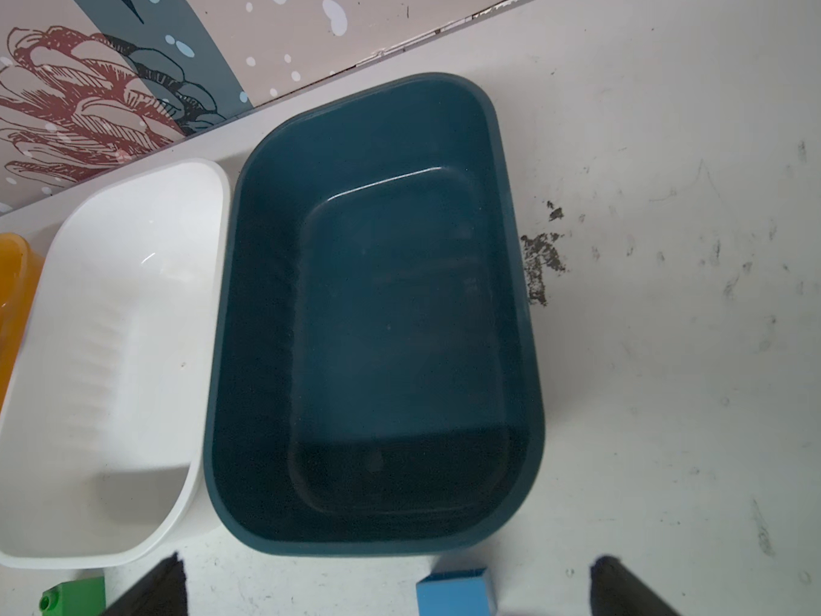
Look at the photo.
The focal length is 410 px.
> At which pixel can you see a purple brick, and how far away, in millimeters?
No purple brick in this image
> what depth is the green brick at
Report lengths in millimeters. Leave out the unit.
251
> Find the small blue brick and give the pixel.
(455, 600)
